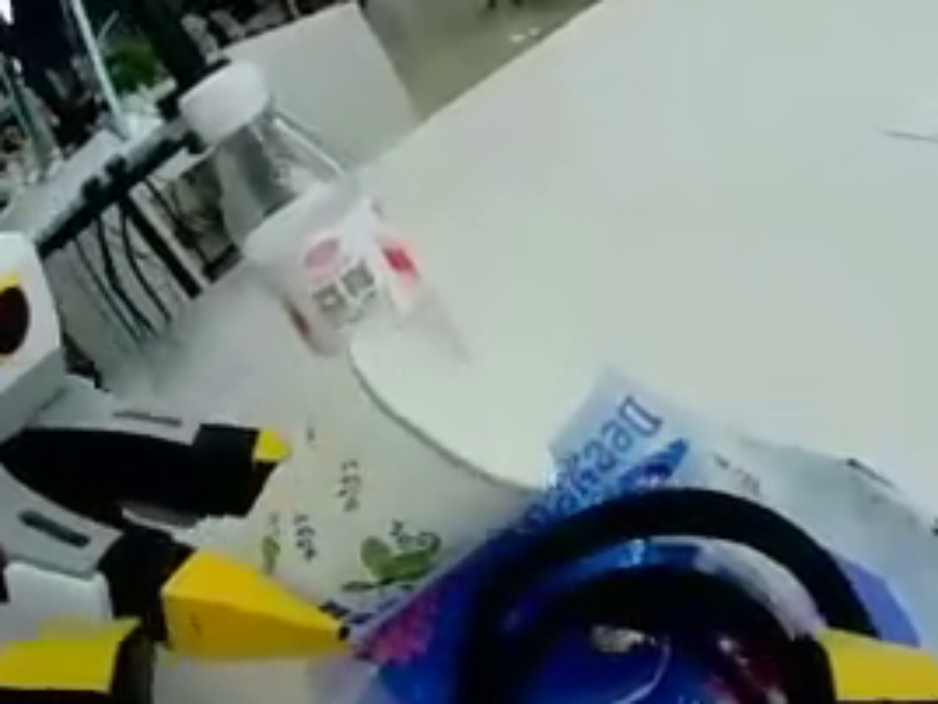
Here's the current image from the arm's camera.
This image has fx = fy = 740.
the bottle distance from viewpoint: 262 millimetres
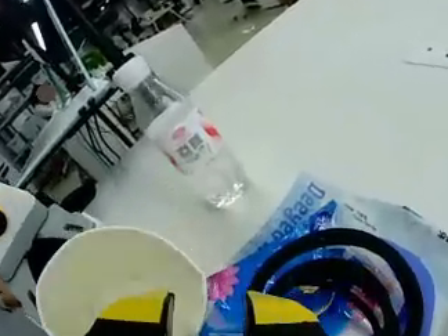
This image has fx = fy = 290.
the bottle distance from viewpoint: 250 millimetres
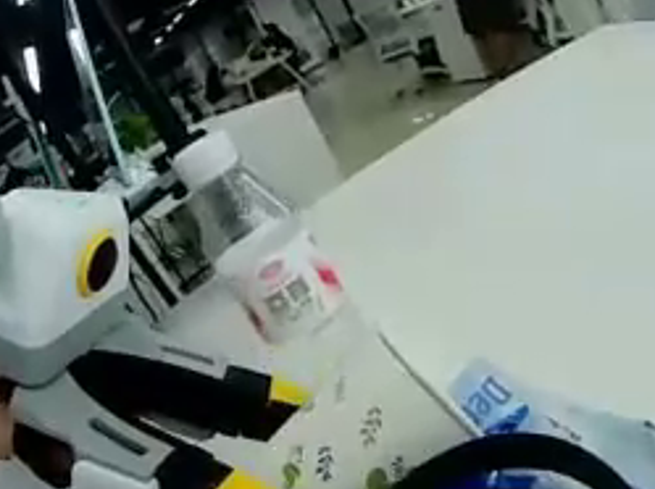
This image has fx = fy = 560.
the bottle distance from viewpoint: 274 millimetres
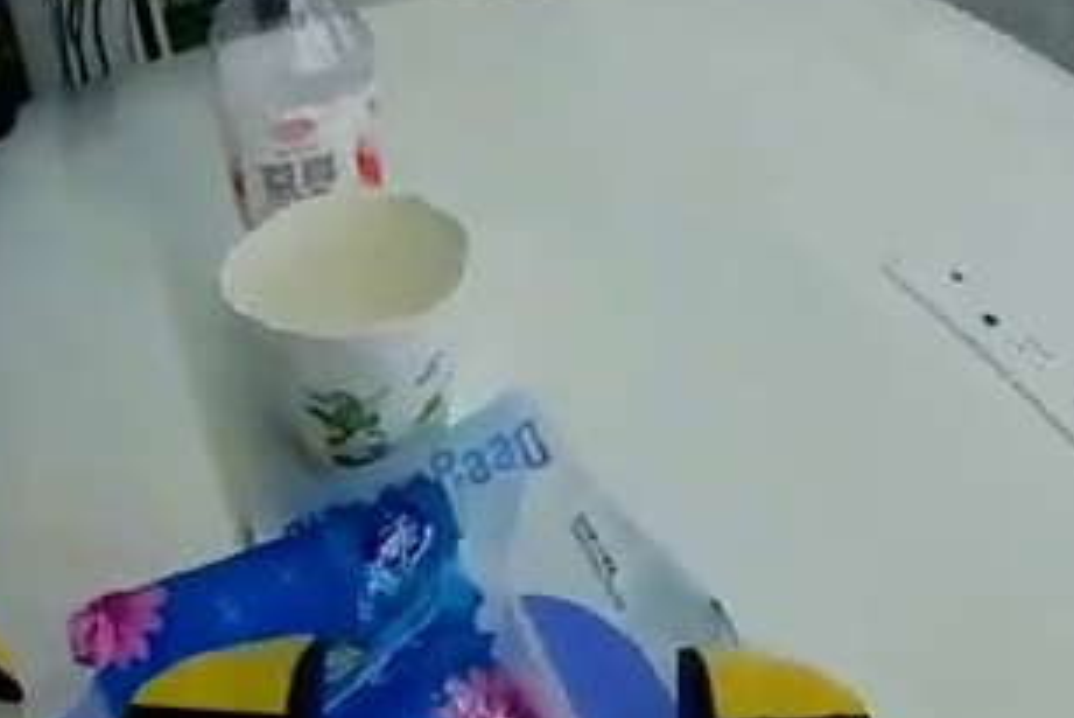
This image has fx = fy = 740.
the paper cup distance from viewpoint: 234 millimetres
